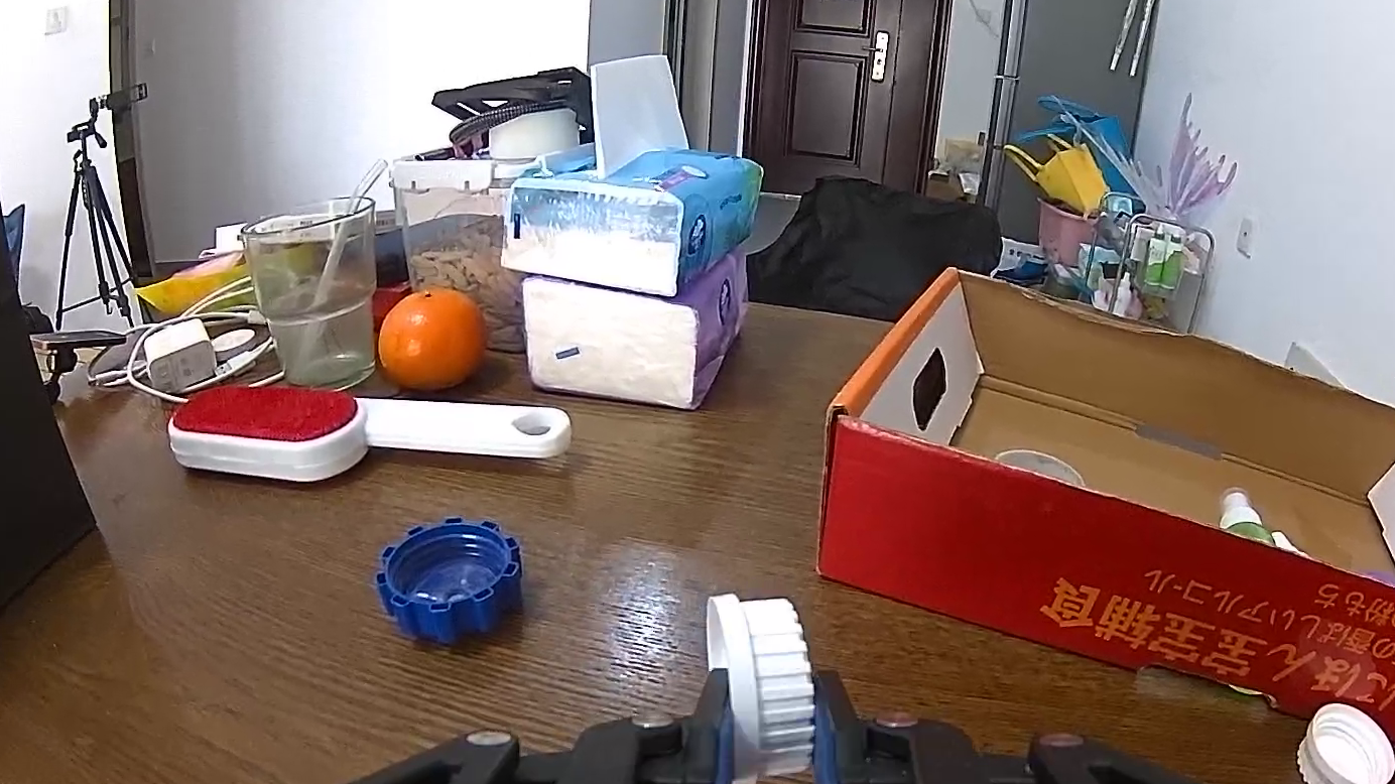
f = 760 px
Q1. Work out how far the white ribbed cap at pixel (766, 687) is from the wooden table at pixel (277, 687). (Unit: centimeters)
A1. 19.7 centimeters

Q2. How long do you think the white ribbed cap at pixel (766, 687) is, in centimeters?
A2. 3.4 centimeters

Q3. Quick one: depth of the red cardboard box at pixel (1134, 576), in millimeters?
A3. 236 millimeters

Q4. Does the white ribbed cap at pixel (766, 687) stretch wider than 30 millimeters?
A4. No

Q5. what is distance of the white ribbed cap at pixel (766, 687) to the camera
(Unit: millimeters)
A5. 130 millimeters

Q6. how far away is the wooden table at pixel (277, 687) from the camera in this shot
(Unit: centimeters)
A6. 21.7 centimeters

